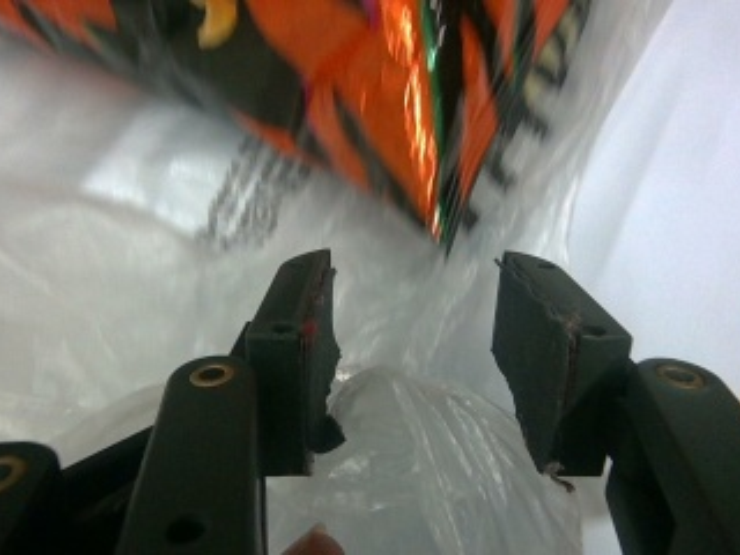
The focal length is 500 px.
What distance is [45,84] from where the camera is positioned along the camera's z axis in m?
0.183

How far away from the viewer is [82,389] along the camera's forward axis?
14.8cm

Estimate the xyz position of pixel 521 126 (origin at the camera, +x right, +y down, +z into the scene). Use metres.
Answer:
(0.047, -0.047, 0.156)

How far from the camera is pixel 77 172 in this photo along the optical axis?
17.3 centimetres

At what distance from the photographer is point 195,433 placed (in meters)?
0.059

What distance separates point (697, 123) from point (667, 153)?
0.56 inches

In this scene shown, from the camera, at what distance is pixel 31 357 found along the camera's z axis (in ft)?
0.506

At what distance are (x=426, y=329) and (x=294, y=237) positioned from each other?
0.052m

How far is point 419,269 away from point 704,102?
104 mm

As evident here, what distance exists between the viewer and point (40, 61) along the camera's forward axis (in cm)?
18.4

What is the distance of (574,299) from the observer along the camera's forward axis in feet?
0.268

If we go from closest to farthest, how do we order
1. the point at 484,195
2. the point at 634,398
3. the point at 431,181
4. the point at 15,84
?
the point at 634,398 → the point at 431,181 → the point at 484,195 → the point at 15,84

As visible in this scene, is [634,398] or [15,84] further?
[15,84]

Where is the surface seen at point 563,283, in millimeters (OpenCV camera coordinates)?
(34, 1, 89)

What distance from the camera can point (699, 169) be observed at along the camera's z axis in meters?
0.145

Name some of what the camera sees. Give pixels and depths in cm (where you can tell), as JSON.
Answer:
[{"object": "packet", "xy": [366, 105], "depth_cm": 12.1}, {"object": "film", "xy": [424, 442]}]

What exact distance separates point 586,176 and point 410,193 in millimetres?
60

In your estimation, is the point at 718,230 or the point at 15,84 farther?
the point at 15,84
